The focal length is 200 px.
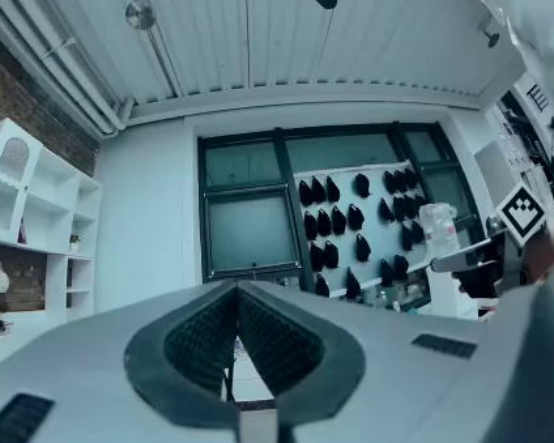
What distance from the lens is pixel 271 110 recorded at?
1.899 meters

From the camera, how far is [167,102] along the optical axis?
1662mm

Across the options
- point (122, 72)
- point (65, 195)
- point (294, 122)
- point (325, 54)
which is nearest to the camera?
point (65, 195)

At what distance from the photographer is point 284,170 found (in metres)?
2.048

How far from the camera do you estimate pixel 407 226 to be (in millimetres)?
2141

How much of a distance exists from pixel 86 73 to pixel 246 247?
2331mm

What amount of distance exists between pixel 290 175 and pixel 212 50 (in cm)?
146.2

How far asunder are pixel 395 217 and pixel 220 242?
6.237 feet

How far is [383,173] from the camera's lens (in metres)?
2.274

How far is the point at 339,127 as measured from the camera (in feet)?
7.707

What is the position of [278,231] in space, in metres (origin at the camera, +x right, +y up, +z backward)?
(0.020, -0.104, -1.968)

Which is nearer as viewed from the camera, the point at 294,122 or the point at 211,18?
the point at 211,18

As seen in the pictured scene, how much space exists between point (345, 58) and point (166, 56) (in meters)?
1.837

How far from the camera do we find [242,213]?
197.0 centimetres

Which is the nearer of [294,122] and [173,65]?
[173,65]

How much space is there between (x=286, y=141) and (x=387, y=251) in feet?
5.464

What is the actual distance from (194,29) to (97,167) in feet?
5.753

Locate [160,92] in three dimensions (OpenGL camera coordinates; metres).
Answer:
(-1.219, 1.371, -1.560)

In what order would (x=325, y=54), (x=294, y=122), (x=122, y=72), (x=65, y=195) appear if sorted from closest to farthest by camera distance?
(x=65, y=195) < (x=122, y=72) < (x=325, y=54) < (x=294, y=122)

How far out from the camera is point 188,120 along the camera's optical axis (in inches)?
69.50

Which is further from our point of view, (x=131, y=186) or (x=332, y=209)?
(x=332, y=209)

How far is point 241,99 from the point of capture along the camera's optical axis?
5.887ft

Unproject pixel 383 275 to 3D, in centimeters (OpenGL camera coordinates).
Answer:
(108.4, -56.2, -198.3)
